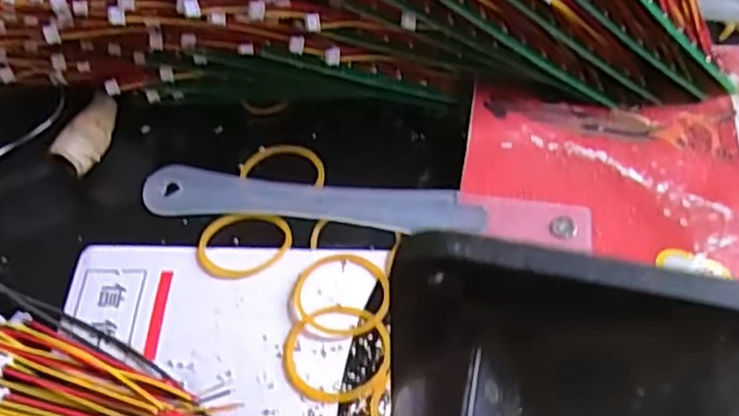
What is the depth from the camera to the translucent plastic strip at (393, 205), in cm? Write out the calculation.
Opposite edges: (142, 188), (591, 227)
Actual size parallel to the image plane ≈ 15.5 cm
Size in the image = sqrt((591 - 142)^2 + (227 - 188)^2) = 451 px
Focal length ≈ 670 px
Distance = focal length * actual size / size in the image = 670 * 15.5 / 451 = 23.0 cm
